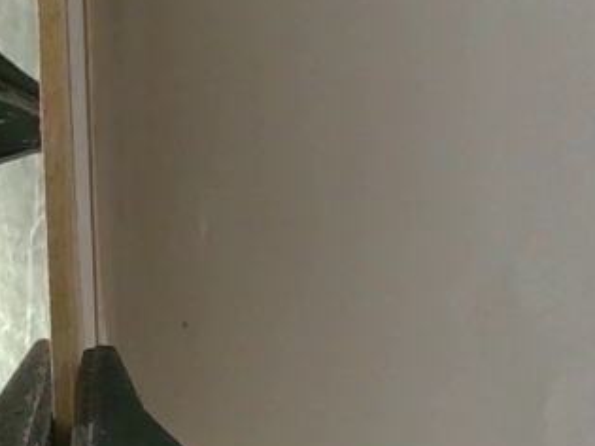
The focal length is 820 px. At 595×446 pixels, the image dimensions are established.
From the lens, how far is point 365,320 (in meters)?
0.263

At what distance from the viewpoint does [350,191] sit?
0.259m

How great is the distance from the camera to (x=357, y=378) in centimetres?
26.9

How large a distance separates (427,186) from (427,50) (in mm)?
36

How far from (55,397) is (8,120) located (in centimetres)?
30.9

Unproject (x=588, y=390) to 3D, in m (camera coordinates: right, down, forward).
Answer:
(0.067, 0.040, 0.211)

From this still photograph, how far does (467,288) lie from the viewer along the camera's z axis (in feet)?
0.757

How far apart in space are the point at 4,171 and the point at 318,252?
0.351 metres

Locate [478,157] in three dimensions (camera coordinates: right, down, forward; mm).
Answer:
(44, -16, 222)

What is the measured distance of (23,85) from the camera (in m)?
0.389

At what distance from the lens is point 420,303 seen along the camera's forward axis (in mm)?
244

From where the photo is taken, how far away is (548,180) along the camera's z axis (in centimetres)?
20.9

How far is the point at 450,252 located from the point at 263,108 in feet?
0.284

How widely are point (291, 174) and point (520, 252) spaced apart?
87 mm

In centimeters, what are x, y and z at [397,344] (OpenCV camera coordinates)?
(2.8, 3.6, 25.3)

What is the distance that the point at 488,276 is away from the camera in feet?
0.738

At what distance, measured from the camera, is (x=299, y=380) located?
294 mm
